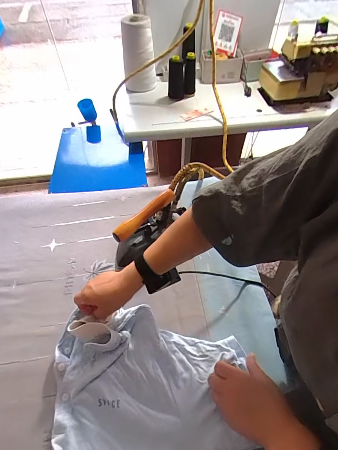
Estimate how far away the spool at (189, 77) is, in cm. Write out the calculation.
Edges: (190, 52), (189, 97)
Real span ≈ 22.8 cm
Span in pixels = √((190 - 189)² + (97 - 52)²) = 45 px
Focal length ≈ 260 px
Depth = focal length × real span / span in pixels = 260 × 22.8 / 45 = 131.7 cm
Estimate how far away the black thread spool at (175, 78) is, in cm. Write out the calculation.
Edges: (176, 55), (176, 101)
Real span ≈ 22.7 cm
Span in pixels = 101 - 55 = 46 px
Depth = focal length × real span / span in pixels = 260 × 22.7 / 46 = 128.3 cm
